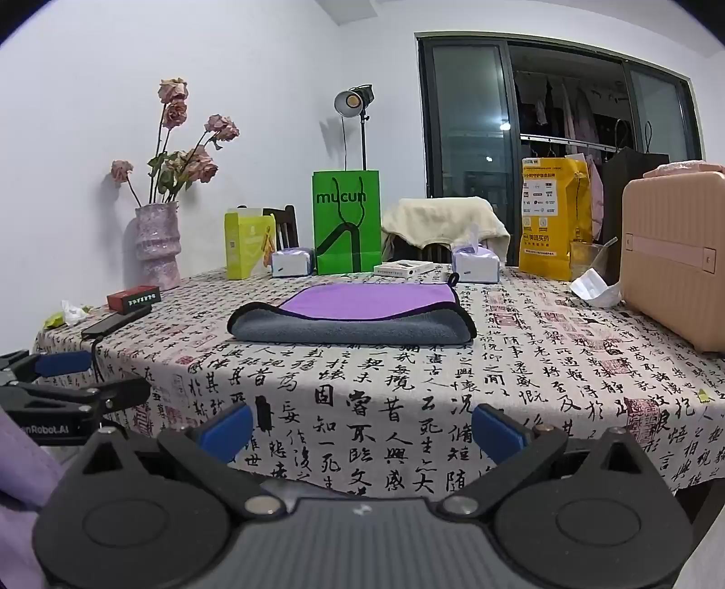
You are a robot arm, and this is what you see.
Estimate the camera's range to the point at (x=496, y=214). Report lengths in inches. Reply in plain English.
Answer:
The point at (x=496, y=214) is at a depth of 84.5 in.
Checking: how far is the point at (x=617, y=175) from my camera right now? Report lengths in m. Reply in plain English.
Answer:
From where the picture was taken, the point at (x=617, y=175) is about 0.530 m away.
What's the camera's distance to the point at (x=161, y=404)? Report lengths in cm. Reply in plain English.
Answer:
The point at (x=161, y=404) lies at roughly 35.9 cm from the camera.
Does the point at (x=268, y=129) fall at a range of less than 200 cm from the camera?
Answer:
Yes
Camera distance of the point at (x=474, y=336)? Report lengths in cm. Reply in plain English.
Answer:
The depth of the point at (x=474, y=336) is 35.7 cm.
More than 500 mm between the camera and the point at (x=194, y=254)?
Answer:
Yes
